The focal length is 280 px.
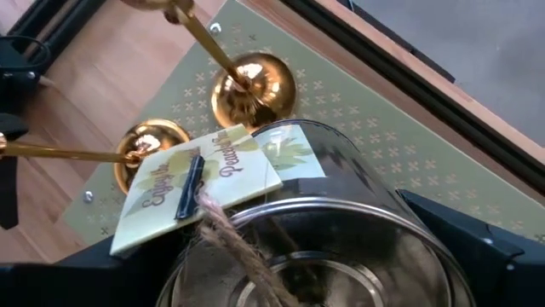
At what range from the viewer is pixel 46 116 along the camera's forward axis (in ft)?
1.372

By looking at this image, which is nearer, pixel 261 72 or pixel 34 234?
pixel 261 72

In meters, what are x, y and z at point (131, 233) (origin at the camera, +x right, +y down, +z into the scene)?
(-0.033, 0.018, 0.062)

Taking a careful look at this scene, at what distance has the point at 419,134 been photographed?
0.189 metres

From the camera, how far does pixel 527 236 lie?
6.81 inches

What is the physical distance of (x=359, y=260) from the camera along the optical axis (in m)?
0.069

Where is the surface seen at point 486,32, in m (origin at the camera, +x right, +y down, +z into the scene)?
(0.842, -0.485, 1.100)

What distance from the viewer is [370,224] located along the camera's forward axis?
0.066 metres

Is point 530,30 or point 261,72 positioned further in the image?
point 530,30

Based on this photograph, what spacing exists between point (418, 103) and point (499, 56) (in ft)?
3.537

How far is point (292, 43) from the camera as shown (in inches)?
8.29

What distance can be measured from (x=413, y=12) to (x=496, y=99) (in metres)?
0.483

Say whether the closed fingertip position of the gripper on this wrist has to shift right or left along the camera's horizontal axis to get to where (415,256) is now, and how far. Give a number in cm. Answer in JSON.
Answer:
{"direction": "right", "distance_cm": 2.4}

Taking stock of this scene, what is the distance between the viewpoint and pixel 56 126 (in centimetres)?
41.4

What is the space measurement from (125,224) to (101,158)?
116mm

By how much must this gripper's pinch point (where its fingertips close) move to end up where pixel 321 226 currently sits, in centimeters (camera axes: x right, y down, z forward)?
(0.0, -0.1, -4.3)

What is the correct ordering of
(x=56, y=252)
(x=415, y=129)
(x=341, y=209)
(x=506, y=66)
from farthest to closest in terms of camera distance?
(x=506, y=66), (x=56, y=252), (x=415, y=129), (x=341, y=209)

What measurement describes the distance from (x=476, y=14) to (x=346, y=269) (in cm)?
144.2

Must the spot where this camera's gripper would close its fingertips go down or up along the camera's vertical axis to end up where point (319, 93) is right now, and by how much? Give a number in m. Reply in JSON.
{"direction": "up", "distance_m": 0.063}

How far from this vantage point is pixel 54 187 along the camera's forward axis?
1.324ft

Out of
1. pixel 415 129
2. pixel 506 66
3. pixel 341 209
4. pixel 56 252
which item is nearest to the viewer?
pixel 341 209

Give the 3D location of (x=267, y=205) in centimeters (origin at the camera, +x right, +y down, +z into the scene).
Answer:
(-0.2, 1.2, 6.5)

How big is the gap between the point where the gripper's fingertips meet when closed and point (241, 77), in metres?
0.099

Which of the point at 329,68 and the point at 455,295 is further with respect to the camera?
the point at 329,68

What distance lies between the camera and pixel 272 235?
6.6 cm

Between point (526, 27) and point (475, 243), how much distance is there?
4.845 feet

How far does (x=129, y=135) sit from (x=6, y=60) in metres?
0.341
